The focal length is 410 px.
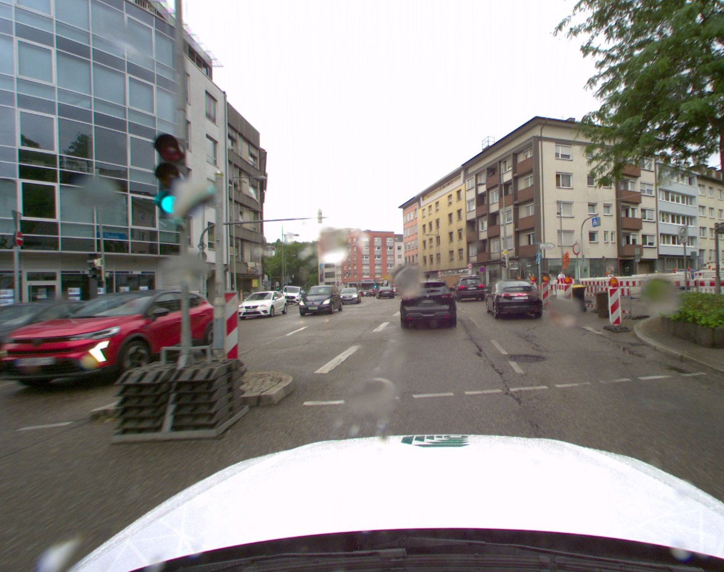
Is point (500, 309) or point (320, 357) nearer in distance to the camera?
point (320, 357)

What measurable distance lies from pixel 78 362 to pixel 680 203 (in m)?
57.7

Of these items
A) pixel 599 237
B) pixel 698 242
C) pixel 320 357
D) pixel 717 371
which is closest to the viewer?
pixel 717 371

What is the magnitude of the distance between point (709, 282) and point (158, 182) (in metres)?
20.5

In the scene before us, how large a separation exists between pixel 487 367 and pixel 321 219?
1925cm

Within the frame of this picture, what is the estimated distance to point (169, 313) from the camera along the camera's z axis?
28.6ft

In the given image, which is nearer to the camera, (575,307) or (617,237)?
(575,307)

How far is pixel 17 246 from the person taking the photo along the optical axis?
2006 cm

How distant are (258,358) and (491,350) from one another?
471 cm

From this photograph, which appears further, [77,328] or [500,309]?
[500,309]

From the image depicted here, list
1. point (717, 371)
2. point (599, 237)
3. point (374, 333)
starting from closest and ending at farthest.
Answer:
point (717, 371), point (374, 333), point (599, 237)

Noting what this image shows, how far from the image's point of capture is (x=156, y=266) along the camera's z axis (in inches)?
979

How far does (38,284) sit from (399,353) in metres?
19.8

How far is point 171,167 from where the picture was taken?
4552mm

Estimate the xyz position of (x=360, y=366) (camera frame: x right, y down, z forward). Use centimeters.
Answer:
(5, 146, 760)

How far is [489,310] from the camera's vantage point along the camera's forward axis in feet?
55.5

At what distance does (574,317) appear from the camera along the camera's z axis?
13.7 metres

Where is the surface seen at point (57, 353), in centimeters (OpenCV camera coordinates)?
(-469, 104, 739)

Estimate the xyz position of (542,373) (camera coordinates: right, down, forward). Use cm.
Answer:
(296, 140, 621)

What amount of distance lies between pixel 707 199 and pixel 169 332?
65.1m

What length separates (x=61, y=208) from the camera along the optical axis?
2119cm

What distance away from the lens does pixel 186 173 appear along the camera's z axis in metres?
4.77

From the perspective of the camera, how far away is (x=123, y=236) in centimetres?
2264
